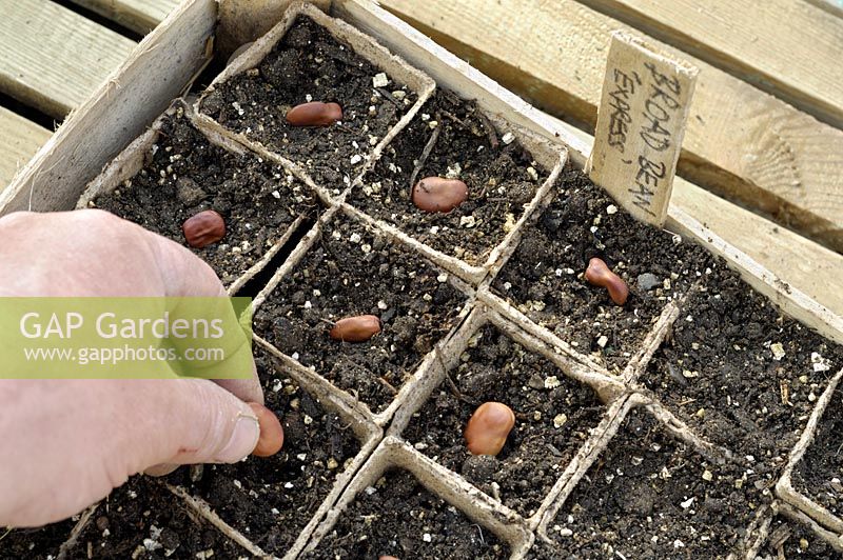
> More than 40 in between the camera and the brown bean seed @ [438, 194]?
no
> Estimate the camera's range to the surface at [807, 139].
61.7 cm
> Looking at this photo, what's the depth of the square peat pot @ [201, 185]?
56.8 cm
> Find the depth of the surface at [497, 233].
55.8 cm
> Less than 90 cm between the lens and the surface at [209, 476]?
yes
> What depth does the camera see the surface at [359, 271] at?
55.1 cm
